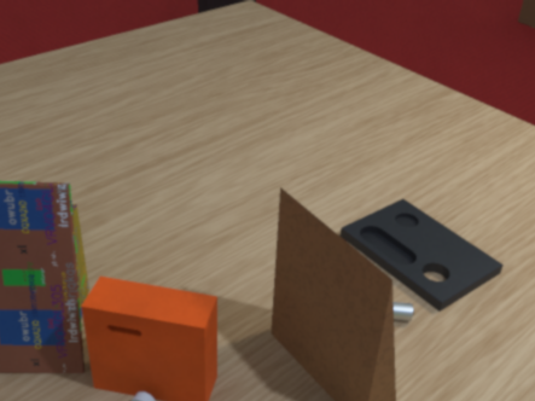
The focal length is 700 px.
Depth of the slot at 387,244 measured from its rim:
0.7 centimetres
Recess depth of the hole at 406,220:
0.4 centimetres
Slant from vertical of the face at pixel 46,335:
13°
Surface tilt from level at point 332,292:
90°
